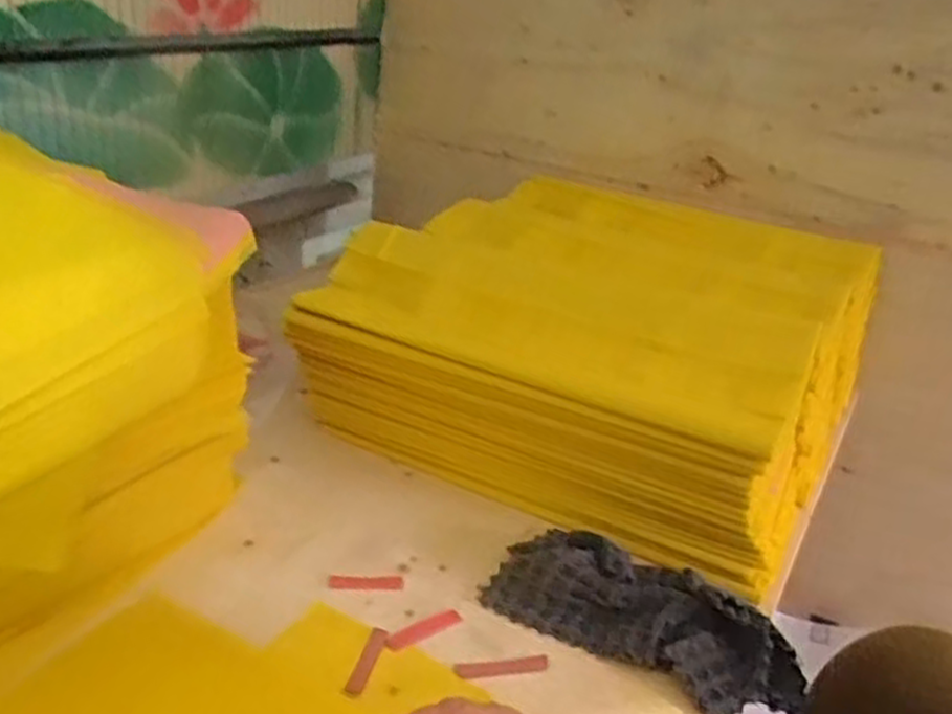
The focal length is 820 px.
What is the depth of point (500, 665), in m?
0.475
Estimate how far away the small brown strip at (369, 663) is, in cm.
46.8
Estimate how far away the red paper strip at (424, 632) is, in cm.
49.4
